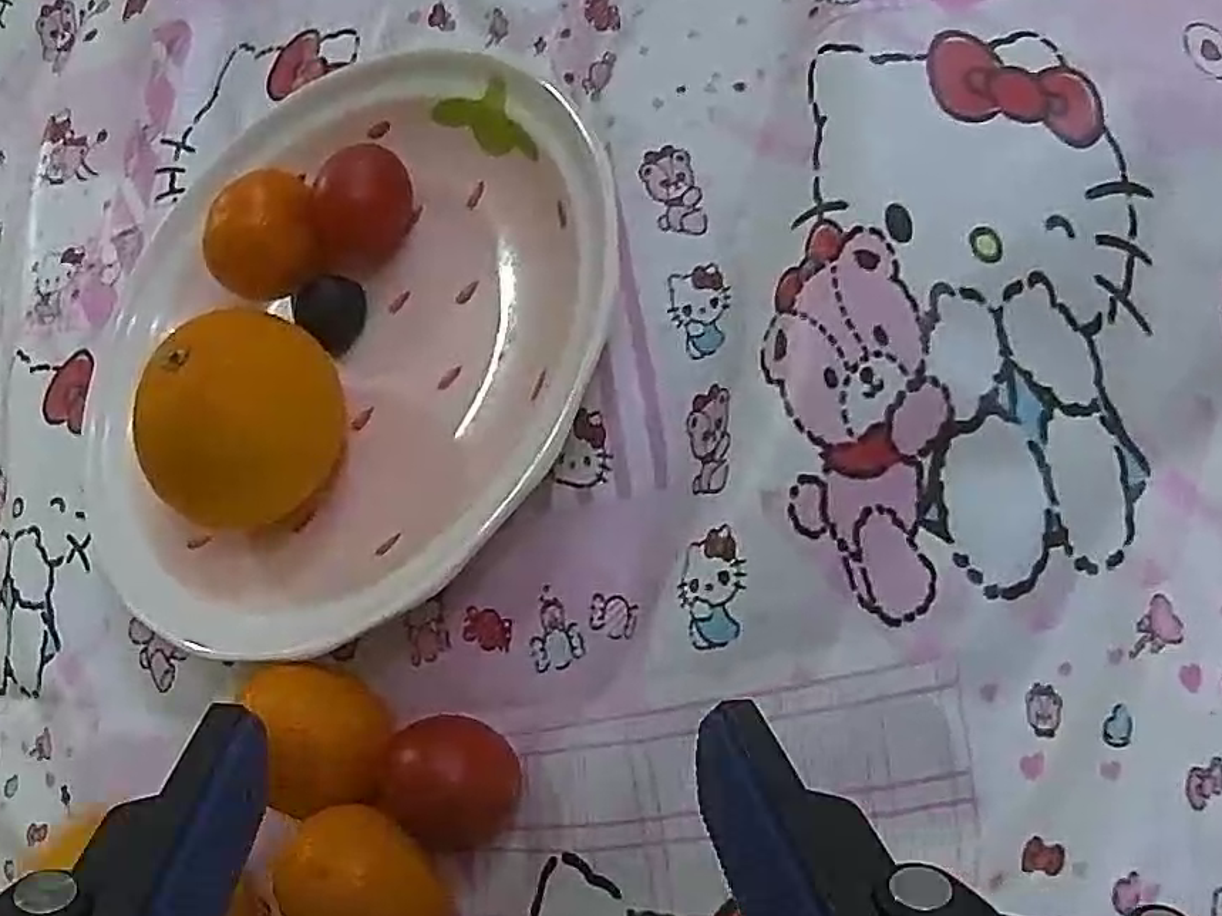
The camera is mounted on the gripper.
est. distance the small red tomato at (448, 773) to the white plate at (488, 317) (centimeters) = 12.4
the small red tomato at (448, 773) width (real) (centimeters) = 3.2
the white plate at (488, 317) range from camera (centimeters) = 24.3
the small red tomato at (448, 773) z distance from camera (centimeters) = 18.8
